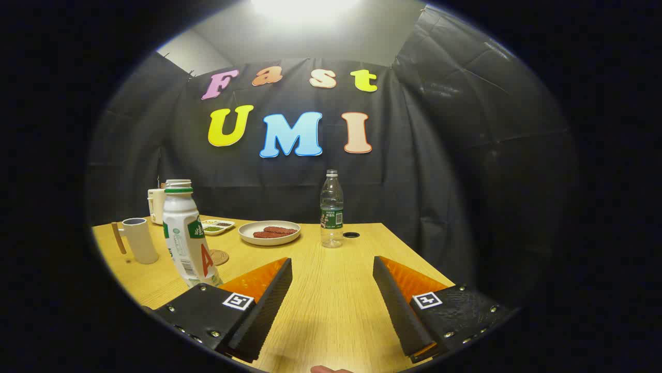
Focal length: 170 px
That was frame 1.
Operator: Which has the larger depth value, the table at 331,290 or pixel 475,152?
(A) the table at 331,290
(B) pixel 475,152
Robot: B
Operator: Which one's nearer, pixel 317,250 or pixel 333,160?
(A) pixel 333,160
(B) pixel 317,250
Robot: B
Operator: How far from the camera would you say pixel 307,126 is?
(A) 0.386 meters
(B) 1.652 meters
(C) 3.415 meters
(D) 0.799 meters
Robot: D
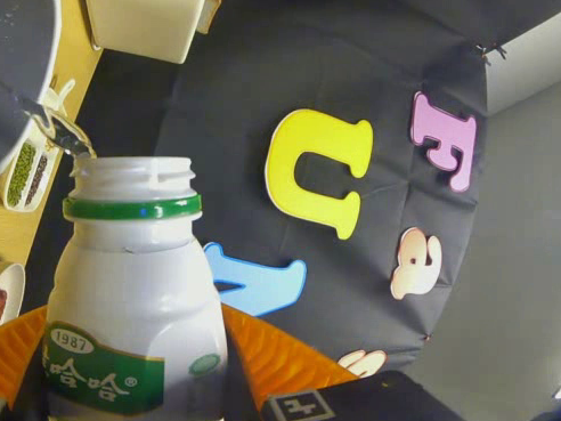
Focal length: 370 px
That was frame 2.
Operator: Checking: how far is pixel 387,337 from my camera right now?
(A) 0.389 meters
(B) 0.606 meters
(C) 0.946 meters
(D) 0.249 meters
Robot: C
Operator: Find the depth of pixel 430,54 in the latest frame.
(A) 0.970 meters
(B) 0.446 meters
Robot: A
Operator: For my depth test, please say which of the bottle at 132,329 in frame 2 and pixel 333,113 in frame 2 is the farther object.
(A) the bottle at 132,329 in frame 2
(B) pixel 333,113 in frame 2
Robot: B
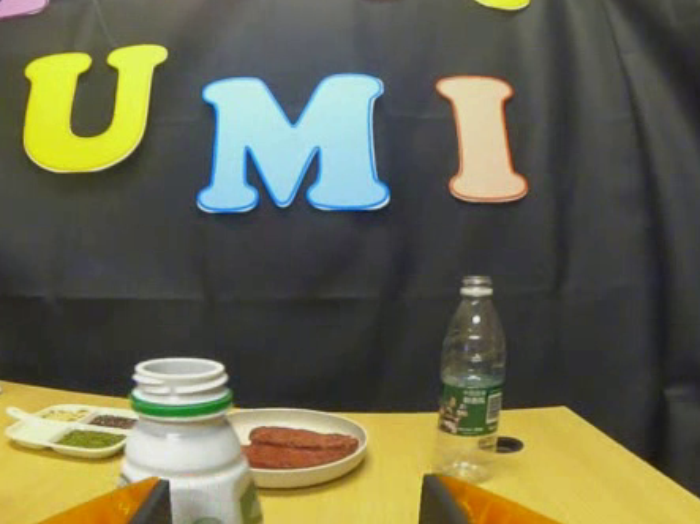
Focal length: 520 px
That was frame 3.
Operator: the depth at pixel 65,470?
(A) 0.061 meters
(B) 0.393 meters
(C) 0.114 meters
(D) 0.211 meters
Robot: B
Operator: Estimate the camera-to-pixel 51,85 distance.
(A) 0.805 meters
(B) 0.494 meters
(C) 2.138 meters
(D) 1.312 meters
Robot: A
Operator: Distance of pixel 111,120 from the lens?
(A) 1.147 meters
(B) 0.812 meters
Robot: B
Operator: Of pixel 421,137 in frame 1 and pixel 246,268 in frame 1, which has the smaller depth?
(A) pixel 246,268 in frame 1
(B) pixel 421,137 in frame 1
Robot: A
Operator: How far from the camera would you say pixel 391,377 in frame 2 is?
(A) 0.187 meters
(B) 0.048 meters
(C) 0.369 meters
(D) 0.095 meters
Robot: D
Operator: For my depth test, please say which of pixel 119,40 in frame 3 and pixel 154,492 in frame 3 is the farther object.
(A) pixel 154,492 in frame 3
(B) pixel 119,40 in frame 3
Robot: B
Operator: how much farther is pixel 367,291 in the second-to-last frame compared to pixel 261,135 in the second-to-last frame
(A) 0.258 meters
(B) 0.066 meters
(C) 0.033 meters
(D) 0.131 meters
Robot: D
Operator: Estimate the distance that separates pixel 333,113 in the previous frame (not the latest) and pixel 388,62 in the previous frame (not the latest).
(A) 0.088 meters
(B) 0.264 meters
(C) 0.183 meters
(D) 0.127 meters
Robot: B
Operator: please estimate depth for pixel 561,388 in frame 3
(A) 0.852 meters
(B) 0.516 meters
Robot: A
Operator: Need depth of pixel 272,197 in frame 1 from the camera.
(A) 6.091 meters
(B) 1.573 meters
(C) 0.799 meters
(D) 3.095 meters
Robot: C
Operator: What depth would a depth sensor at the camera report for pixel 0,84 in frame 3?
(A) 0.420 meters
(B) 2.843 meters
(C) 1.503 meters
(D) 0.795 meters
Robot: D
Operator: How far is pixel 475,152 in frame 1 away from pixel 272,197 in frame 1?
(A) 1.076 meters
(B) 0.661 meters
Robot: A
